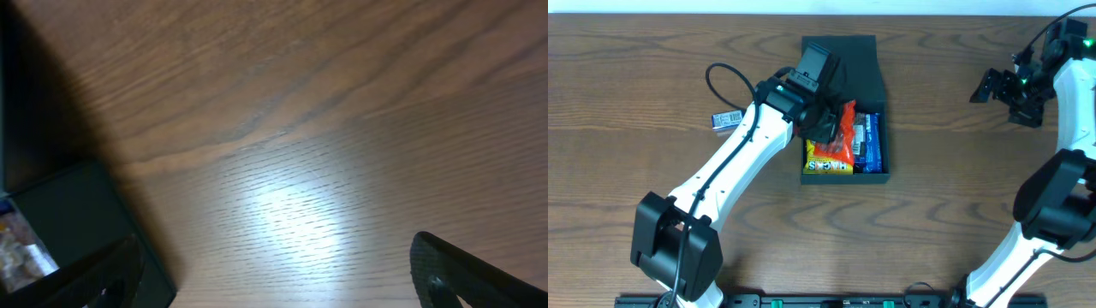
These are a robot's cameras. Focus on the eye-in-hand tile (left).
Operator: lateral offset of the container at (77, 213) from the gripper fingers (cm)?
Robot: left 17.2 centimeters
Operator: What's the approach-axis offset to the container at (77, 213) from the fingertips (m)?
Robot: 0.126 meters
